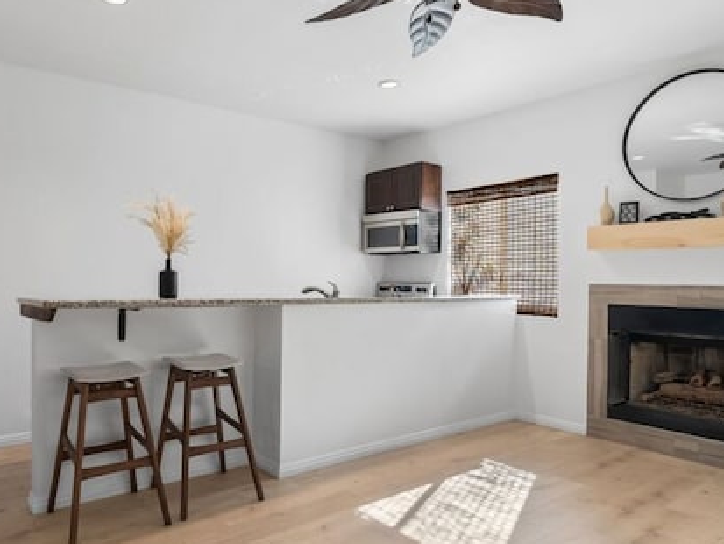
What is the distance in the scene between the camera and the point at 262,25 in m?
3.10

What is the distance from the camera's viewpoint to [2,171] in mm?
3470

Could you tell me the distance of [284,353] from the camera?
3045 mm

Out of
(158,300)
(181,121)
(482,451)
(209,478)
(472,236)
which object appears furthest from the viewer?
(472,236)

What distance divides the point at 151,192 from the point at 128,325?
1.69 meters

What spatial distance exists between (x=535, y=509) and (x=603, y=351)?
1773 millimetres

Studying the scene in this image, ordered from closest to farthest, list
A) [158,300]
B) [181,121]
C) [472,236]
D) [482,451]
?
[158,300] → [482,451] → [181,121] → [472,236]

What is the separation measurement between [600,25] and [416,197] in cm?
219

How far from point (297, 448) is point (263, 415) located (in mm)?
273

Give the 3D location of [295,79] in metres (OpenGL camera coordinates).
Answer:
(-0.49, 1.39, -3.97)

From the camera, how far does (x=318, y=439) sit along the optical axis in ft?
10.6

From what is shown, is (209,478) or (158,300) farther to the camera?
(209,478)

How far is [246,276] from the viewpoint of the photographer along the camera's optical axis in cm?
473

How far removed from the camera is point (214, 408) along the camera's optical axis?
2980mm

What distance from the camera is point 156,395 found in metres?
2.85

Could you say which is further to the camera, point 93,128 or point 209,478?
point 93,128

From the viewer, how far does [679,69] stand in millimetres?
3829

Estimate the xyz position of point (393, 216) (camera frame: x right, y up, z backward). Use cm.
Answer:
(29, 53, -532)

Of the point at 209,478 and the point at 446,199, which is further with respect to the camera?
the point at 446,199

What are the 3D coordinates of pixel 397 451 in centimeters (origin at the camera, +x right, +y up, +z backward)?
(22, -117, -359)

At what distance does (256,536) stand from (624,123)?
3.61m

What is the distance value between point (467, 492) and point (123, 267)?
9.28 feet

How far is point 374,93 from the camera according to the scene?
4.31m
